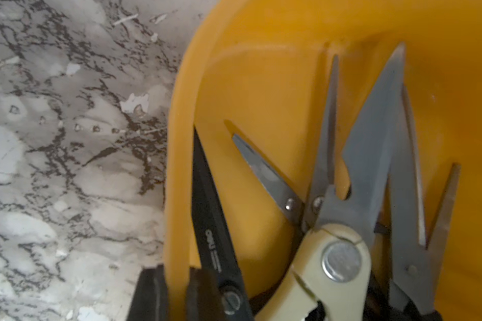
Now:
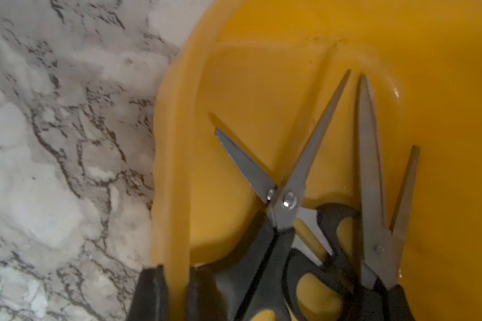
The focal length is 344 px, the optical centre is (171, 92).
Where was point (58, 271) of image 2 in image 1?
out of view
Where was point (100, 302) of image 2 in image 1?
out of view
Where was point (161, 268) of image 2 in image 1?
on the gripper
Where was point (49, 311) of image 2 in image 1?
out of view
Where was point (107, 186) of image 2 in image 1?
out of view
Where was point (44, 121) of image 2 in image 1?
out of view
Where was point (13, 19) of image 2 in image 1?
out of view
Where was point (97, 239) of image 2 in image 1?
out of view
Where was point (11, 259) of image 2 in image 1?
out of view
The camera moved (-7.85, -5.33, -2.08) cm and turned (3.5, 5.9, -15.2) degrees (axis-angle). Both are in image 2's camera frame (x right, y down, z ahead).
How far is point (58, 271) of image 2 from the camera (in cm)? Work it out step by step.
Match in image 1: out of view, so can't triangulate
Estimated depth ≈ 14.0 cm
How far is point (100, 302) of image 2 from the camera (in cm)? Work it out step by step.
Match in image 1: out of view, so can't triangulate
Estimated depth ≈ 14.5 cm
